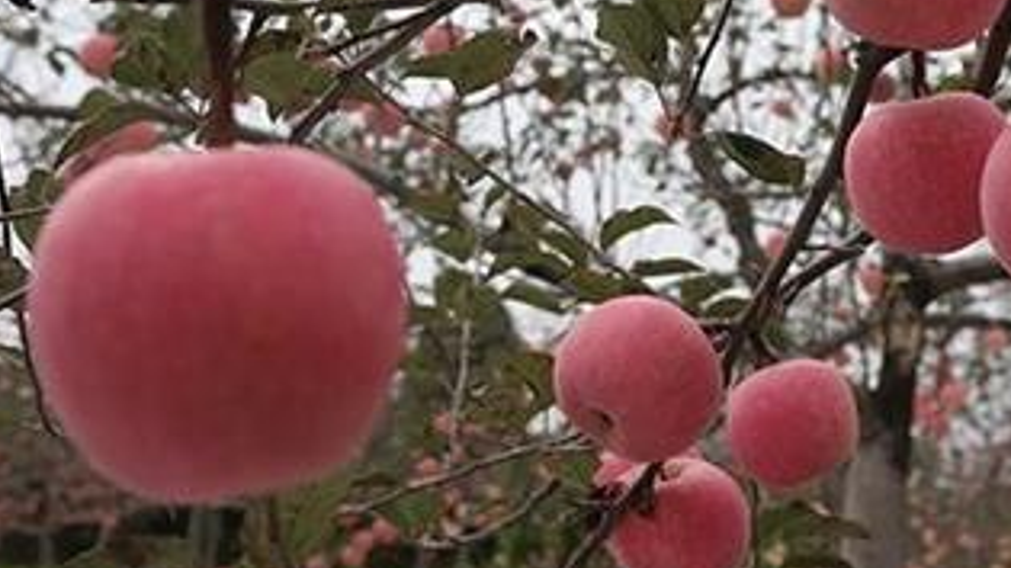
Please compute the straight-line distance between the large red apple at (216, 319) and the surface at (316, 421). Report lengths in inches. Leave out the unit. 1.3
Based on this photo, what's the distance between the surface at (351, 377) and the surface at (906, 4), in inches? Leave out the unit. 11.6
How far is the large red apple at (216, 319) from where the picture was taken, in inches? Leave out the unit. 25.2
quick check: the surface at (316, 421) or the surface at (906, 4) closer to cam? surface at (316, 421)
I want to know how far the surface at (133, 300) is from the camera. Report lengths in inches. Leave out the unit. 25.3
